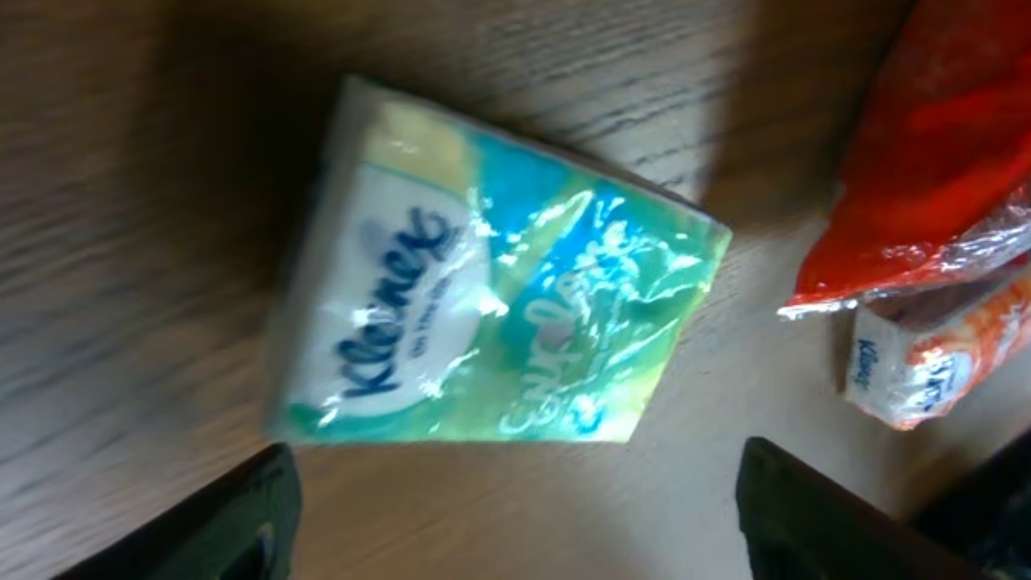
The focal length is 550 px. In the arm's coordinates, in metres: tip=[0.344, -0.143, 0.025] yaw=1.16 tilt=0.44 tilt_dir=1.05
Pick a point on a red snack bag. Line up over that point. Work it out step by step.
Red snack bag: at (952, 173)
Going straight down, the gripper lands at: (502, 444)
Offset right in the picture ≈ 0.105 m
Offset up in the picture ≈ 0.040 m
Picture right, in the arm's axes = (cos(yaw), sin(yaw)) = (cos(1.16), sin(1.16)) = (0.399, 0.917)
Picture up, in the arm's axes = (-sin(yaw), cos(yaw)) = (-0.917, 0.399)
Move = offset right · picture right + offset up · picture up = 0.105 · (0.399, 0.917) + 0.040 · (-0.917, 0.399) = (0.005, 0.112) m
Target = tip + move = (0.344, -0.143) + (0.005, 0.112) = (0.349, -0.031) m
Distance to move = √(0.005² + 0.112²) = 0.112 m
Lined up before moving (within 0.02 m)? 0.112 ≥ 0.02, so no
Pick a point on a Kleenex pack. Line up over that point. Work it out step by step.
Kleenex pack: at (504, 272)
Going straight down, the gripper lands at: (502, 444)
Offset right in the picture ≈ 0.001 m
Offset up in the picture ≈ 0.035 m
Picture right, in the arm's axes = (cos(yaw), sin(yaw)) = (cos(1.16), sin(1.16)) = (0.399, 0.917)
Picture up, in the arm's axes = (-sin(yaw), cos(yaw)) = (-0.917, 0.399)
Move = offset right · picture right + offset up · picture up = 0.001 · (0.399, 0.917) + 0.035 · (-0.917, 0.399) = (-0.032, 0.015) m
Target = tip + move = (0.344, -0.143) + (-0.032, 0.015) = (0.312, -0.128) m
Distance to move = √((-0.032)² + 0.015²) = 0.035 m
Lined up before moving (within 0.02 m)? 0.035 ≥ 0.02, so no
